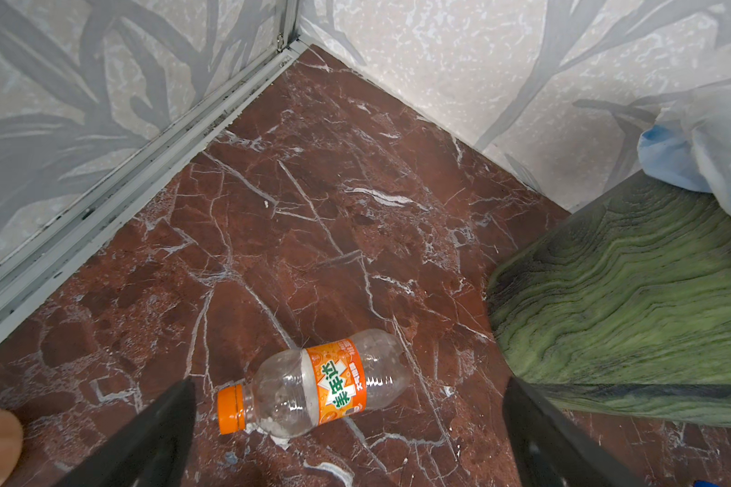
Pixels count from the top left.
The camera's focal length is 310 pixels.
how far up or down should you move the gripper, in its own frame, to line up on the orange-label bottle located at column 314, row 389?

13.1 cm down

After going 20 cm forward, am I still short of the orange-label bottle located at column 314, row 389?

No

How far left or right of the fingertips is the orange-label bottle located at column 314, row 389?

2.4 cm to the left

